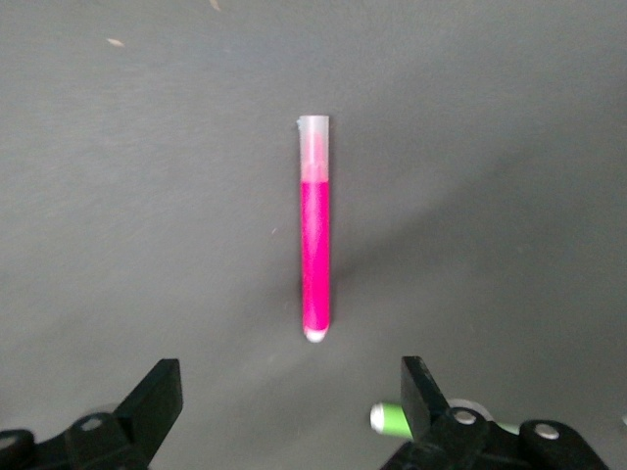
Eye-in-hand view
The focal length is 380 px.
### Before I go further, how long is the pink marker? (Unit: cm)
My estimate is 14 cm.

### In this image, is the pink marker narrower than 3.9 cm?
yes

